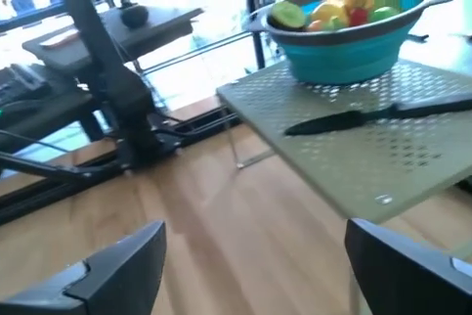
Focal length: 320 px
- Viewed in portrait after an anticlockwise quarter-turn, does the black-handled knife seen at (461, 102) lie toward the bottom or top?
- Top.
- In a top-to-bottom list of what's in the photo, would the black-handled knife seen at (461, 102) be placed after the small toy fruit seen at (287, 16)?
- Yes.
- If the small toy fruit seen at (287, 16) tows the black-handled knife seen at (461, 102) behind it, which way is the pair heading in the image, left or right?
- Left.
